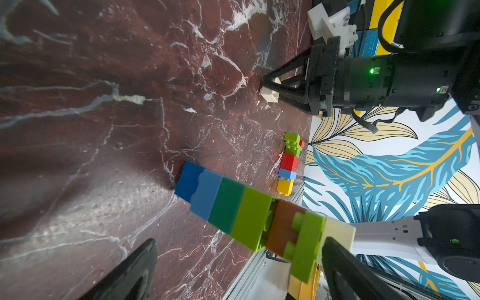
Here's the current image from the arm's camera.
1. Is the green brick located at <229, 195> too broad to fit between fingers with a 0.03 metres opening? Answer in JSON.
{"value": false}
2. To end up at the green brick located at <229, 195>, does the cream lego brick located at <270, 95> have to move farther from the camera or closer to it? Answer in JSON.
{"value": "closer"}
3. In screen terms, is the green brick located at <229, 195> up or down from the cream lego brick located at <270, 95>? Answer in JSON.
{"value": "down"}
